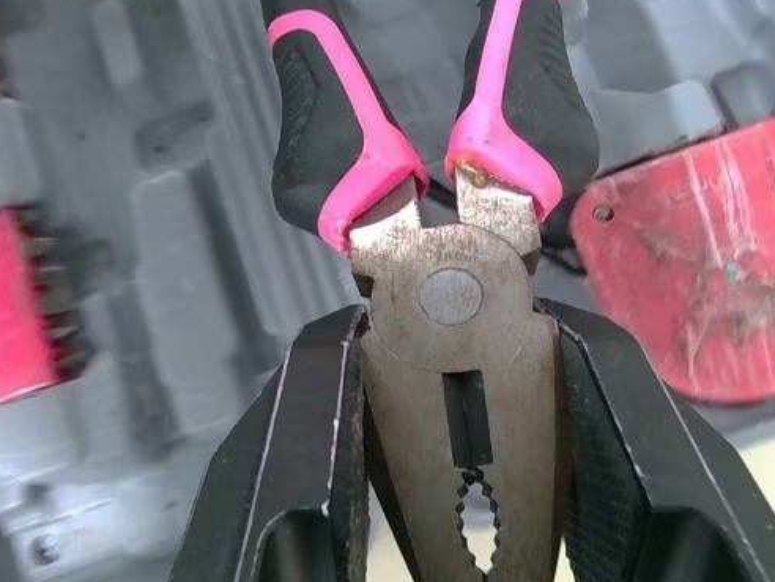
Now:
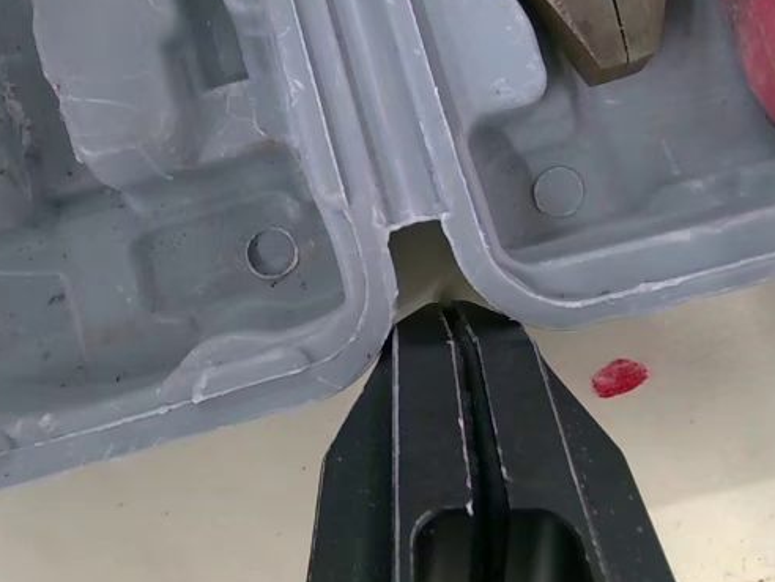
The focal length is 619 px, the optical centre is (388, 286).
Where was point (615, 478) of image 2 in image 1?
on the gripper
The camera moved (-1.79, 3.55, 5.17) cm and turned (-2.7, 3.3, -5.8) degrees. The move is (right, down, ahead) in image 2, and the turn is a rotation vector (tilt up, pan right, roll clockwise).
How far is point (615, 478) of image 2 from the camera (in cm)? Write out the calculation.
Match in image 1: it moves with the camera, so can't triangulate
Estimated depth: about 6.1 cm
